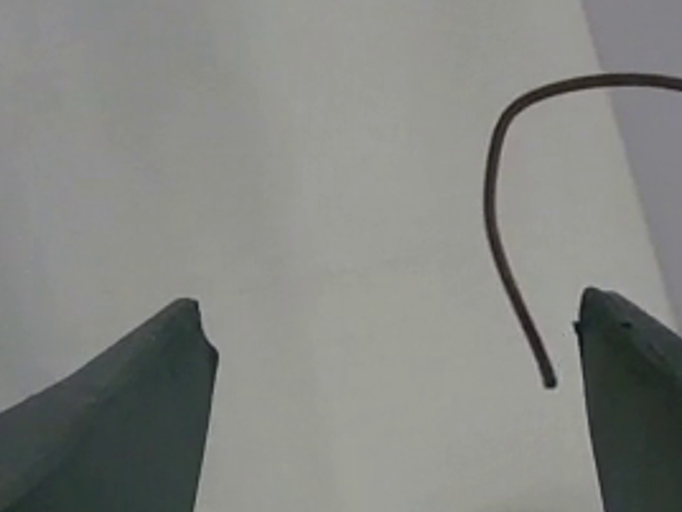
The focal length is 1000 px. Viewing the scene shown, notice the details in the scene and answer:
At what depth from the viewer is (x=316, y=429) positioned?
0.420 meters

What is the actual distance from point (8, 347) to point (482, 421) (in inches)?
9.06

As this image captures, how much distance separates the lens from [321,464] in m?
0.419

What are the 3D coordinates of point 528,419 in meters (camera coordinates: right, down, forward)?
(0.095, 0.082, 0.500)

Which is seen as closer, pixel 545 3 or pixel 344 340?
pixel 344 340

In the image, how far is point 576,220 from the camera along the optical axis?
556 mm

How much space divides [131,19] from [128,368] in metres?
0.314

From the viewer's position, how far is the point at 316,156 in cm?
44.9

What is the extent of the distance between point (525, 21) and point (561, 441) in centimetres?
23.7

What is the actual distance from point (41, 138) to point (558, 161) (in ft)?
0.981

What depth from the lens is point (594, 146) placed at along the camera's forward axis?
0.583 metres

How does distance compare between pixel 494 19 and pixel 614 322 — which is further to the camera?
pixel 494 19

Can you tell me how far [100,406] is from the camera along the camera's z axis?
0.103m

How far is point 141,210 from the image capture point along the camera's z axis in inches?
15.38

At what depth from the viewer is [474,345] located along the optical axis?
1.600 feet

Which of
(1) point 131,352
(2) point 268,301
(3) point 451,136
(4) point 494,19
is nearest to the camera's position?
(1) point 131,352

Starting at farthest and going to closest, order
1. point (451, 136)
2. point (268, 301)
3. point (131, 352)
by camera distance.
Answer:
point (451, 136) → point (268, 301) → point (131, 352)

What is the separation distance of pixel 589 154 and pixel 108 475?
1.690 feet

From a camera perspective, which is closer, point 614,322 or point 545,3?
point 614,322

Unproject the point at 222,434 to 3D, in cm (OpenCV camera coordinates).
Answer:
(-4.5, 6.9, 39.3)

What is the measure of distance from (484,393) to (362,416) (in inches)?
3.03

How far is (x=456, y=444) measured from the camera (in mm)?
467

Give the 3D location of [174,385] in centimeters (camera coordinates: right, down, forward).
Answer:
(-2.0, 1.6, 12.5)
